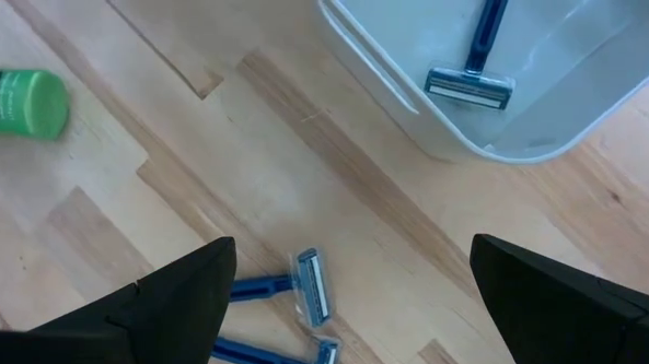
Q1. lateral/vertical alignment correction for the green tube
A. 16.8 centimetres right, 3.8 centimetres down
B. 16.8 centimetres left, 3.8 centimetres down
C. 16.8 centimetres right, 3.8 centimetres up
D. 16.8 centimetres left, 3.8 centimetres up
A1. D

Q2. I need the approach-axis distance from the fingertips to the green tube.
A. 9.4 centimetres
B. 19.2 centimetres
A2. A

